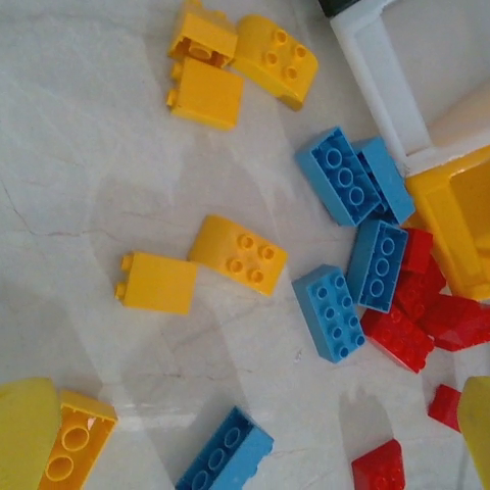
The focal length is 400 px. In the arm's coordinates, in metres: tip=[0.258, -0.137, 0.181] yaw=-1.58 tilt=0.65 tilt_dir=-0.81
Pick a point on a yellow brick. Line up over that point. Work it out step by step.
Yellow brick: at (160, 283)
Where the gripper would land: (130, 306)
Offset right in the image ~ 0.017 m
Offset up in the image ~ 0.012 m
Image right, in the arm's axes = (cos(yaw), sin(yaw)) = (cos(-1.58), sin(-1.58)) = (-0.009, -1.000)
Image up, in the arm's axes = (-sin(yaw), cos(yaw)) = (1.000, -0.009)
Move = offset right * image right + offset up * image up = 0.017 * (-0.009, -1.000) + 0.012 * (1.000, -0.009) = (0.012, -0.017) m
New position = tip + move = (0.258, -0.137) + (0.012, -0.017) = (0.270, -0.154) m
Length of the move = sqrt(0.012**2 + (-0.017)**2) = 0.021 m
Already lined up (within 0.02 m)? 0.021 >= 0.02, so no
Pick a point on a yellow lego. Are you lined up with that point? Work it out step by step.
Yellow lego: at (226, 247)
Where the gripper would land: (130, 306)
Offset right in the image ~ 0.056 m
Offset up in the image ~ 0.032 m
Image right, in the arm's axes = (cos(yaw), sin(yaw)) = (cos(-1.58), sin(-1.58)) = (-0.009, -1.000)
Image up, in the arm's axes = (-sin(yaw), cos(yaw)) = (1.000, -0.009)
Move = offset right * image right + offset up * image up = 0.056 * (-0.009, -1.000) + 0.032 * (1.000, -0.009) = (0.031, -0.056) m
New position = tip + move = (0.258, -0.137) + (0.031, -0.056) = (0.289, -0.193) m
Length of the move = sqrt(0.031**2 + (-0.056)**2) = 0.064 m
Lined up (within 0.02 m)? 0.064 >= 0.02, so no
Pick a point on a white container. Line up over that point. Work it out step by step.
White container: at (450, 71)
Where the gripper would land: (130, 306)
Offset right in the image ~ 0.272 m
Offset up in the image ~ 0.180 m
Image right, in the arm's axes = (cos(yaw), sin(yaw)) = (cos(-1.58), sin(-1.58)) = (-0.009, -1.000)
Image up, in the arm's axes = (-sin(yaw), cos(yaw)) = (1.000, -0.009)
Move = offset right * image right + offset up * image up = 0.272 * (-0.009, -1.000) + 0.180 * (1.000, -0.009) = (0.178, -0.274) m
New position = tip + move = (0.258, -0.137) + (0.178, -0.274) = (0.436, -0.411) m
Length of the move = sqrt(0.178**2 + (-0.274)**2) = 0.327 m
Already lined up (within 0.02 m)? 0.327 >= 0.02, so no
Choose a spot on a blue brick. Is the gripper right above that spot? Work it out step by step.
Blue brick: at (326, 301)
Where the gripper would land: (130, 306)
Offset right in the image ~ 0.130 m
Offset up in the image ~ -0.008 m
Image right, in the arm's axes = (cos(yaw), sin(yaw)) = (cos(-1.58), sin(-1.58)) = (-0.009, -1.000)
Image up, in the arm's axes = (-sin(yaw), cos(yaw)) = (1.000, -0.009)
Move = offset right * image right + offset up * image up = 0.130 * (-0.009, -1.000) + (-0.008) * (1.000, -0.009) = (-0.009, -0.130) m
New position = tip + move = (0.258, -0.137) + (-0.009, -0.130) = (0.249, -0.267) m
Length of the move = sqrt((-0.009)**2 + (-0.130)**2) = 0.130 m
Lined up (within 0.02 m)? 0.130 >= 0.02, so no
